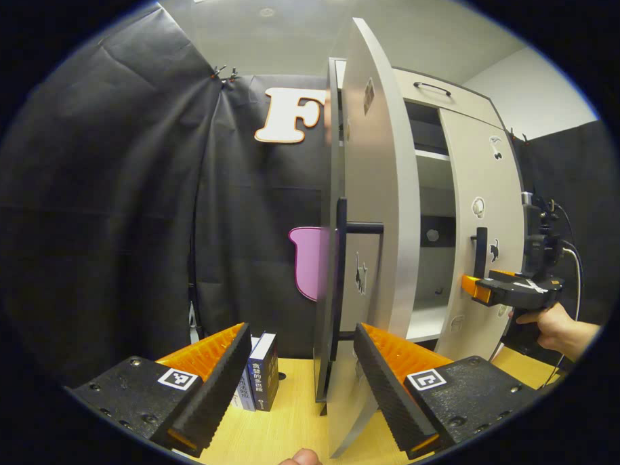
Q: Find out if pixel x=228, y=211 is farther than 330 mm from the camera
Answer yes or no.
A: Yes
Q: Could you estimate how far pixel x=430, y=120 is from the camera? A rough figure will do.
A: 456 mm
Q: Answer this for the image: pixel x=382, y=99 closer to the camera than pixel x=438, y=247? Answer yes or no.
A: Yes
Q: I want to know how far pixel x=420, y=142 is from the camera. A rough figure will do.
A: 620 mm
Q: What distance is pixel x=250, y=217 from the camera at? A rough figure will do.
A: 690 mm
Q: How much distance separates the camera from pixel x=287, y=371? A rough figure will do.
A: 640 mm
